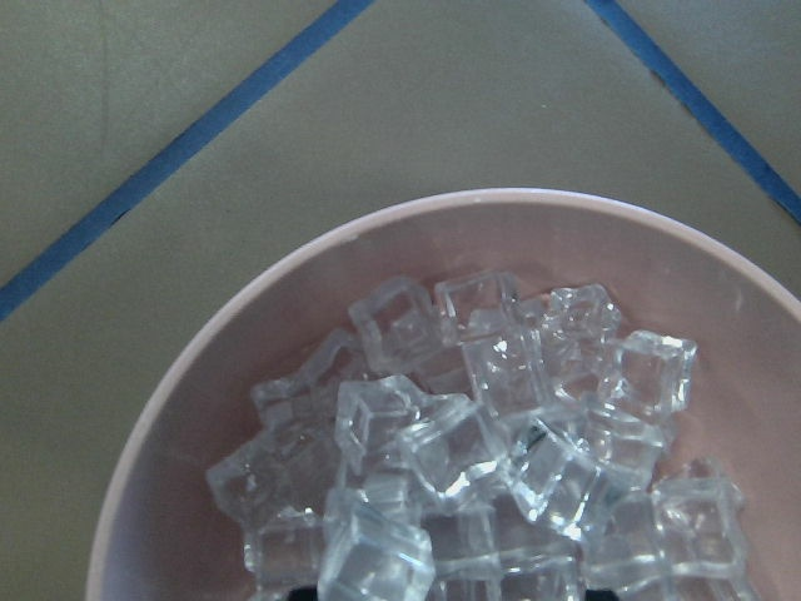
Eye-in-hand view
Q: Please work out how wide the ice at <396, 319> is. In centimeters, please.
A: 2.5
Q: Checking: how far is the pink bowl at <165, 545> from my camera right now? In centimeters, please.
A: 15.5
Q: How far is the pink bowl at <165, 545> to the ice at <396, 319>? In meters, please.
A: 0.091
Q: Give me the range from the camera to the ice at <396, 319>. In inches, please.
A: 7.3
